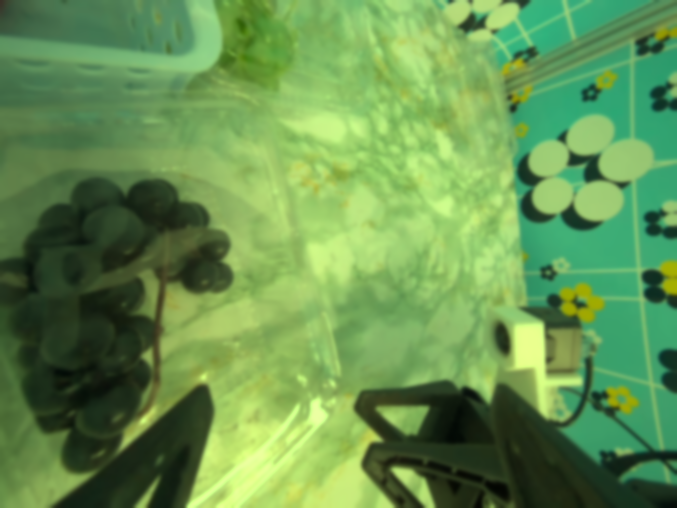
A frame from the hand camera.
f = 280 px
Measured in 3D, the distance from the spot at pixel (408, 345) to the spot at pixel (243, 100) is 278 mm.
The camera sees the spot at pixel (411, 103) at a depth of 364 mm.
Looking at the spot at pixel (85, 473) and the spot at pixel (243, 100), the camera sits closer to the spot at pixel (85, 473).
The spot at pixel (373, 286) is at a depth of 293 mm.
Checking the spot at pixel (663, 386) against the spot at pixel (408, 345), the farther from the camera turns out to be the spot at pixel (663, 386).
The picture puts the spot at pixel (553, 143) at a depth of 627 mm.
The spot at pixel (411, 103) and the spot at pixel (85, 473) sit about 410 mm from each other.
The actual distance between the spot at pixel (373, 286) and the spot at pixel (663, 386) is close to 636 mm.
